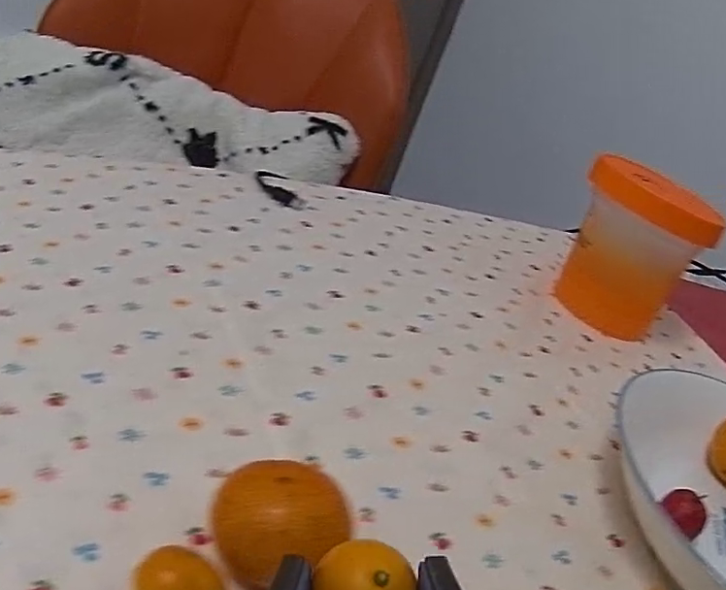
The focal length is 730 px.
Pick the farther one: the spot at pixel 616,144 or the spot at pixel 32,190. Answer: The spot at pixel 616,144
If you stretched a string from the spot at pixel 427,400 straight to the spot at pixel 213,283, how long would it be? Answer: 12.3 cm
Give the depth of the spot at pixel 640,589 relative to the camera. Answer: 26.1 cm
Which has the larger distance to the camera, the spot at pixel 156,445 or the spot at pixel 213,283? Answer: The spot at pixel 213,283
How much distance separates the camera from the spot at pixel 445,357? Answer: 36.9 cm
Give me the range from the camera to the spot at pixel 427,400. Answer: 33.1 cm
